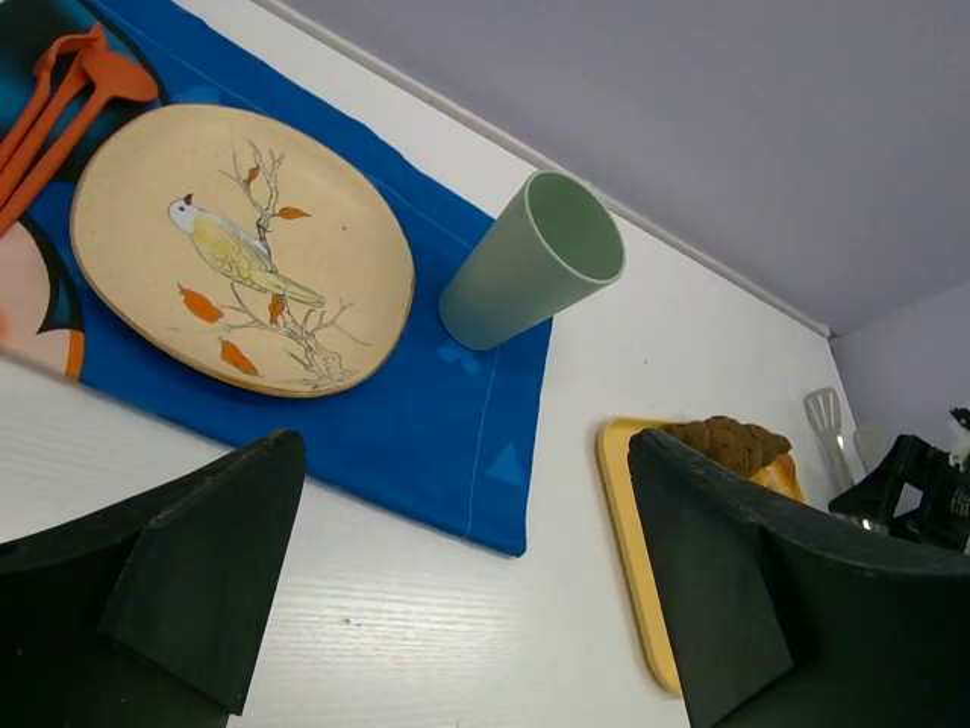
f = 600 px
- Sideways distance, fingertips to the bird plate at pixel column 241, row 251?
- 14.5 cm left
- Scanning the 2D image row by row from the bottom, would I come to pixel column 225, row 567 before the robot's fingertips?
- Yes
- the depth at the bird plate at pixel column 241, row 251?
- Approx. 36.2 cm
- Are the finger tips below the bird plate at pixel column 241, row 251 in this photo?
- Yes
